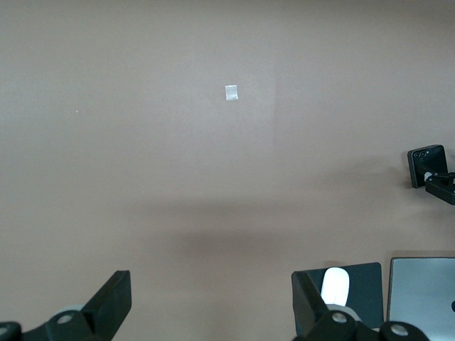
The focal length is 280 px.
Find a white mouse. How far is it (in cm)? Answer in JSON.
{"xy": [335, 284], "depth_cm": 61.3}
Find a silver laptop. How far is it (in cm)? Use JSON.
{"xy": [422, 282], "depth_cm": 62.3}
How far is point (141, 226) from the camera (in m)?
0.610
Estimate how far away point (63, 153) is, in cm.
59.0
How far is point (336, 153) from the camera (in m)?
0.594
